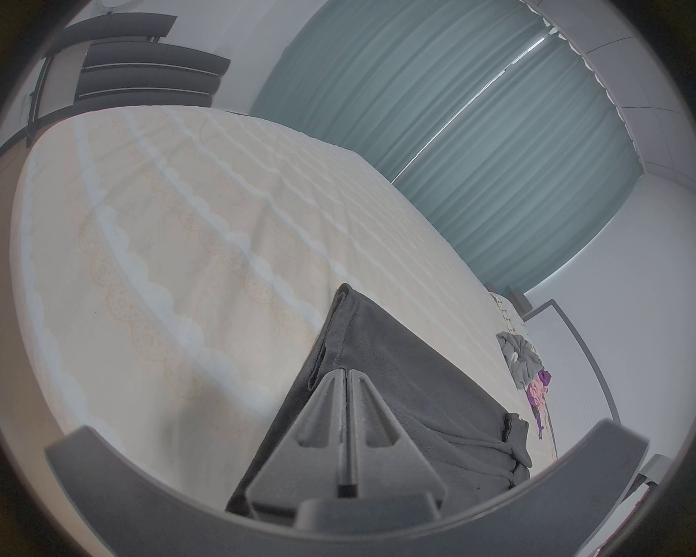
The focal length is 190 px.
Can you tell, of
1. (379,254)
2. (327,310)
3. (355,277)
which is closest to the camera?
(327,310)

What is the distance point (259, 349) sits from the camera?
0.362 feet

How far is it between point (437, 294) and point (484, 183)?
1.435 m

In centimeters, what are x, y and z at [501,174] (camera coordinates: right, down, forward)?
(121.9, -82.3, 110.1)

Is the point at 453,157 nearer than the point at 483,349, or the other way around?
the point at 483,349

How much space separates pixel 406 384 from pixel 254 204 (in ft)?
0.784

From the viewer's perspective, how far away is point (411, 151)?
1245mm

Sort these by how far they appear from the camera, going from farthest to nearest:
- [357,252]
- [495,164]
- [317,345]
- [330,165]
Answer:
1. [495,164]
2. [330,165]
3. [357,252]
4. [317,345]

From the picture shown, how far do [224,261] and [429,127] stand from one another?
1661 mm

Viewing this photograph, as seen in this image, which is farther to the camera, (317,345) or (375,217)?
(375,217)

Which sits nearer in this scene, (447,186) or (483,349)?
(483,349)

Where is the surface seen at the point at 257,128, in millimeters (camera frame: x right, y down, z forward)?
(-205, -347, 336)

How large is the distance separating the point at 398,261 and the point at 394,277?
0.210ft

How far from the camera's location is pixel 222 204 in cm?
15.5

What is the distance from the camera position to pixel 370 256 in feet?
0.923

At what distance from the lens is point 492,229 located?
133.8 centimetres

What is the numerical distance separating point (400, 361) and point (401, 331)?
3.3 cm

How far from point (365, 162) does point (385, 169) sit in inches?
13.23

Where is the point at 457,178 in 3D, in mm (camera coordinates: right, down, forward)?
(871, -792, 1241)

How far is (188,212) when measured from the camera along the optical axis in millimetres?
125

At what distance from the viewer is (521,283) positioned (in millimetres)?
1500

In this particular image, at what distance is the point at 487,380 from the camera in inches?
12.30

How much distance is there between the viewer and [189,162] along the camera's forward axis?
6.00 inches
